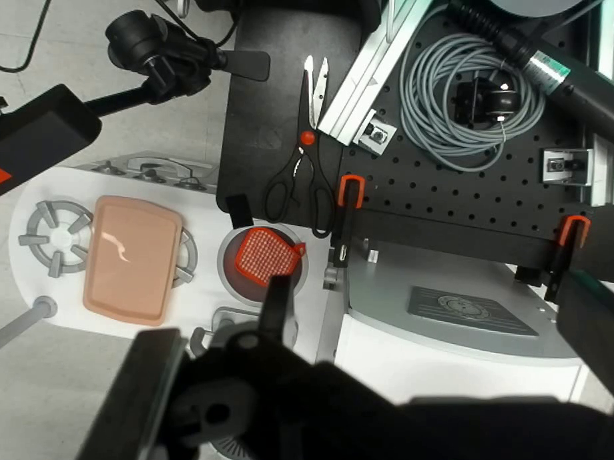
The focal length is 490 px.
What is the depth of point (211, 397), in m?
0.111
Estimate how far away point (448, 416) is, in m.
0.090
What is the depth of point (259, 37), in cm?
54.7
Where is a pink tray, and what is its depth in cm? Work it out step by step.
Position in the image: (131, 260)
Endpoints: (123, 321), (141, 201)
Span in the image = sqrt((141 - 123)^2 + (321 - 201)^2) = 121 px
Physical span: about 22.8 cm
Distance from the camera = focal length * physical span / span in the image = 490 * 22.8 / 121 = 92.3 cm
